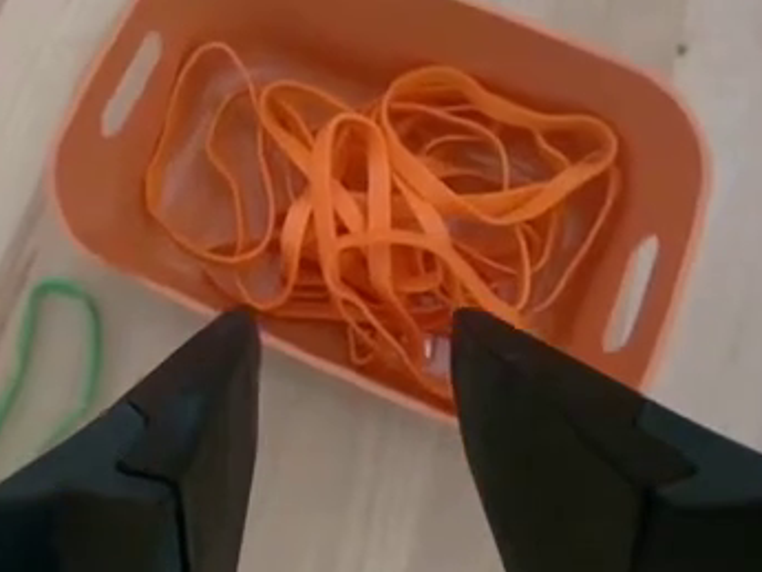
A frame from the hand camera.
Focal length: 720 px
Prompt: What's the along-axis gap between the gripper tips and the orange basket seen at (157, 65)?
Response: 116 millimeters.

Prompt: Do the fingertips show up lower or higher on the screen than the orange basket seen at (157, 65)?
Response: Lower.

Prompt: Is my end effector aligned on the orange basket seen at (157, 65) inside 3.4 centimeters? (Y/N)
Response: N.

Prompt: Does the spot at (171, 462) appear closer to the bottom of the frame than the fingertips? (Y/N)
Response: Y.

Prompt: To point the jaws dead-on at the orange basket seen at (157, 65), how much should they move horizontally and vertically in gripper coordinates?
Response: 49 millimeters to the left and 24 millimeters up.

